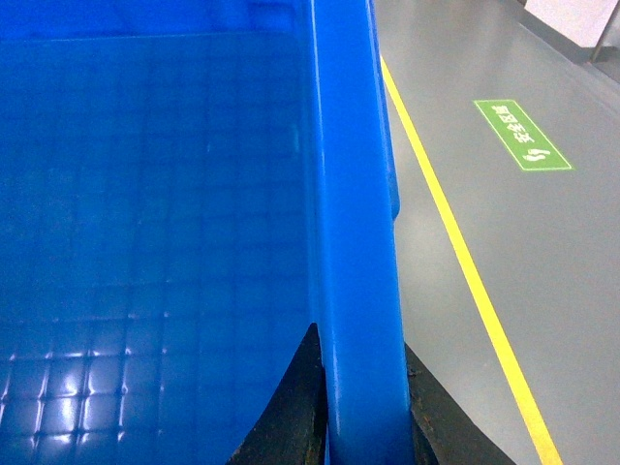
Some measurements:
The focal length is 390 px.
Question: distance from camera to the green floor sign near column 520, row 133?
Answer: 2176 mm

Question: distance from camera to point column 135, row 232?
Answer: 245 mm

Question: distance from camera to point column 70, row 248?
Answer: 242 mm

